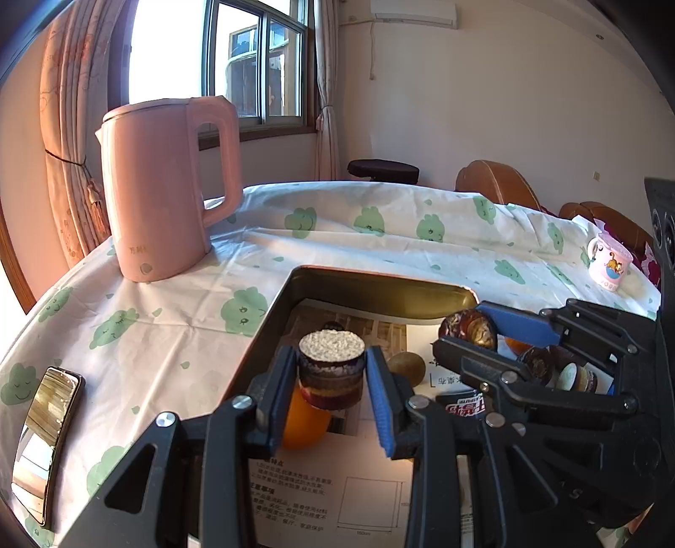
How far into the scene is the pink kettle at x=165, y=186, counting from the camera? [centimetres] It's 23.0 centimetres away.
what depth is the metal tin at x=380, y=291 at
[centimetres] It's about 21.0 centimetres away.
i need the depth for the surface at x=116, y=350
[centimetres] 17.4 centimetres.
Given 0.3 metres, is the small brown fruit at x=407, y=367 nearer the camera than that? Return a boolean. True
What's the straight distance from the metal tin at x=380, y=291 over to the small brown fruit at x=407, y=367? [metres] Roughly 0.073 metres.
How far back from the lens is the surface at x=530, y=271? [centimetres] That's 30.5 centimetres.
